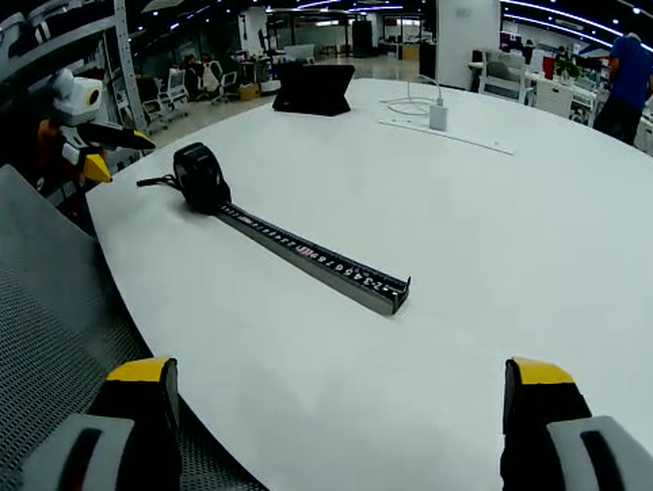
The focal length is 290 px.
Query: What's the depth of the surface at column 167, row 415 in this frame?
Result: 68 mm
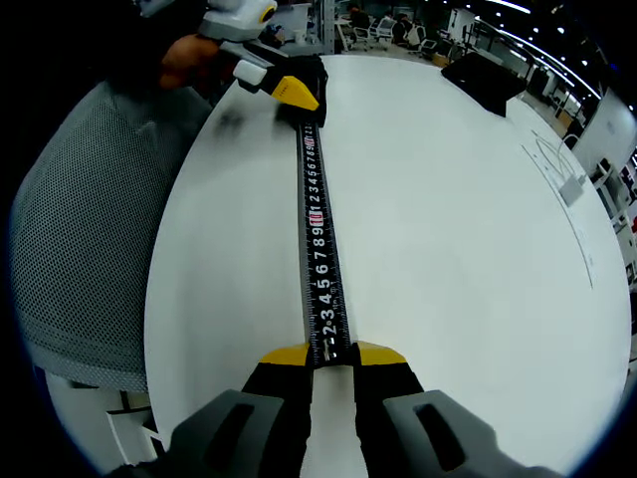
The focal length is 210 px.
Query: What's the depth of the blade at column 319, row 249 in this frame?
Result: 141 mm
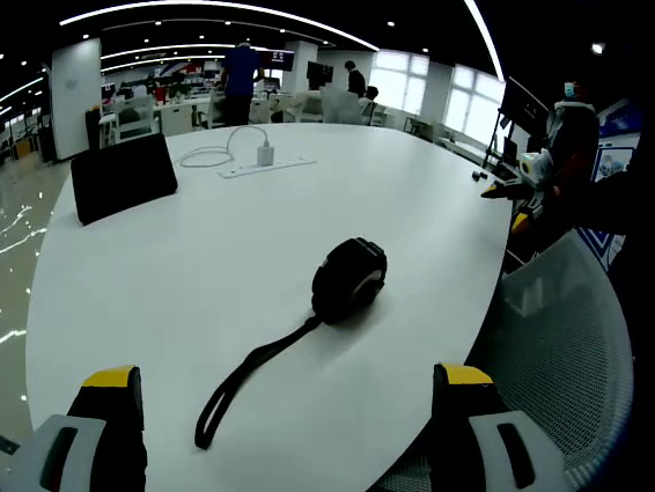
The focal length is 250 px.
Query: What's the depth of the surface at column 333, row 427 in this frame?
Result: 175 mm
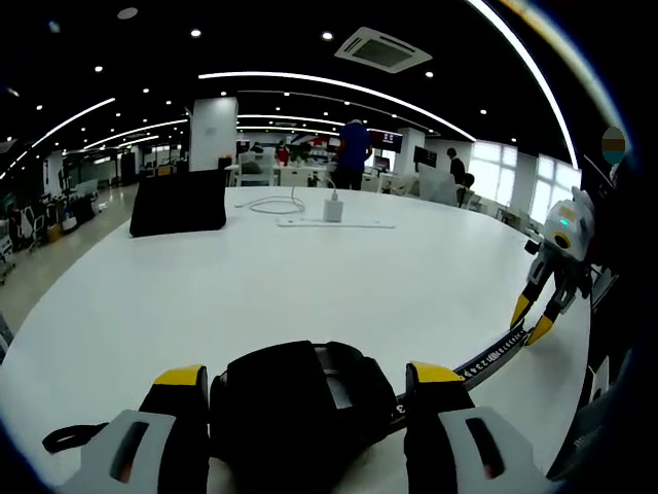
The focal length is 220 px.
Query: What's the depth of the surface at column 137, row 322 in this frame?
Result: 165 mm
